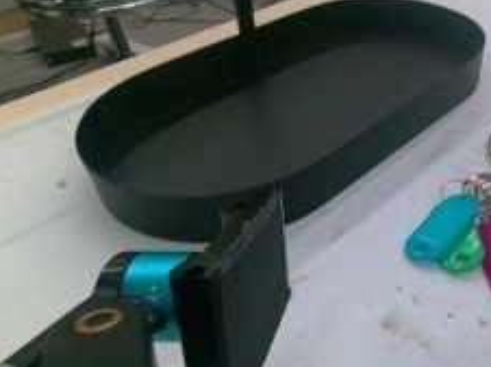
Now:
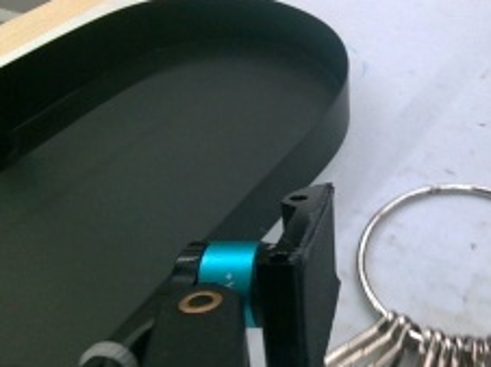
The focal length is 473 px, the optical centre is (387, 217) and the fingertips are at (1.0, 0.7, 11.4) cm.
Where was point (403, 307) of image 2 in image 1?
out of view
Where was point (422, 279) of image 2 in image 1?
out of view
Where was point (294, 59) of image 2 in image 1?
[436, 44]
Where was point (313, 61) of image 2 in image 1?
[451, 46]
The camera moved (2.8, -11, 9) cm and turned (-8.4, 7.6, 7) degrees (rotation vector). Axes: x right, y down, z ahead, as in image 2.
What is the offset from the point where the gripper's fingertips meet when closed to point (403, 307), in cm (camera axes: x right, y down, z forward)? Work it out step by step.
Match in image 1: out of view, so can't triangulate
Depth by eye ~ 18.7 cm
Right of the camera = (x - centre x) * depth / focal length = (403 - 387) * 18.7 / 473 = 0.6 cm
Down from the camera = (y - centre y) * depth / focal length = (307 - 217) * 18.7 / 473 = 3.6 cm
Offset = (right, down, depth) - fingertips = (0.6, 3.6, 18.7) - (1.0, 0.7, 11.4) = (-0.4, 2.9, 7.3) cm
Would closing now pinch that exact spot? no
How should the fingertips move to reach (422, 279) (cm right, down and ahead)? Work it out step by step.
Match in image 1: out of view, so can't triangulate
Depth by eye ~ 19.5 cm
Right of the camera = (x - centre x) * depth / focal length = (422 - 387) * 19.5 / 473 = 1.4 cm
Down from the camera = (y - centre y) * depth / focal length = (279 - 217) * 19.5 / 473 = 2.6 cm
Offset = (right, down, depth) - fingertips = (1.4, 2.6, 19.5) - (1.0, 0.7, 11.4) = (0.4, 1.9, 8.1) cm
Would closing now pinch that exact spot? no
